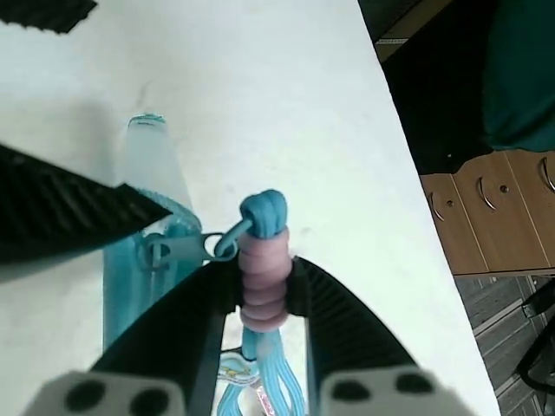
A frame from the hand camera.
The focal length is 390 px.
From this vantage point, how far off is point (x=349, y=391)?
0.081m

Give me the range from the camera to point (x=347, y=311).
0.111m

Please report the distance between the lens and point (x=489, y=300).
1.466m

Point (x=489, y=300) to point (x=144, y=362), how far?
1.617m

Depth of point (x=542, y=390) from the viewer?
1.468m

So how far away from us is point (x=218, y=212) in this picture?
0.360m

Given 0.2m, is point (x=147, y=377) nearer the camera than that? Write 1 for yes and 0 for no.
1

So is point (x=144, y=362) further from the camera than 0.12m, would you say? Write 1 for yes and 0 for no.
0

